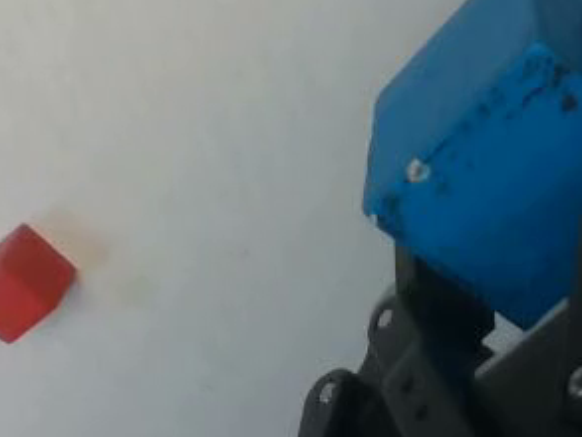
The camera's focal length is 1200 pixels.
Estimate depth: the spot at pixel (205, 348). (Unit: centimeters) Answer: About 50.8 cm.
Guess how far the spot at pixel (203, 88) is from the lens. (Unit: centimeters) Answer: Roughly 44.4 cm.
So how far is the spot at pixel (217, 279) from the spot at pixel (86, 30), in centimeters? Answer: 11.1 cm or so.
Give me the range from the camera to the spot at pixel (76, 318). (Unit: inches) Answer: The spot at pixel (76, 318) sits about 20.1 in away.
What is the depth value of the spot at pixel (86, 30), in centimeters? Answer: The spot at pixel (86, 30) sits about 44.0 cm away.
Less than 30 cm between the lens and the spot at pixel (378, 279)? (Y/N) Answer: N
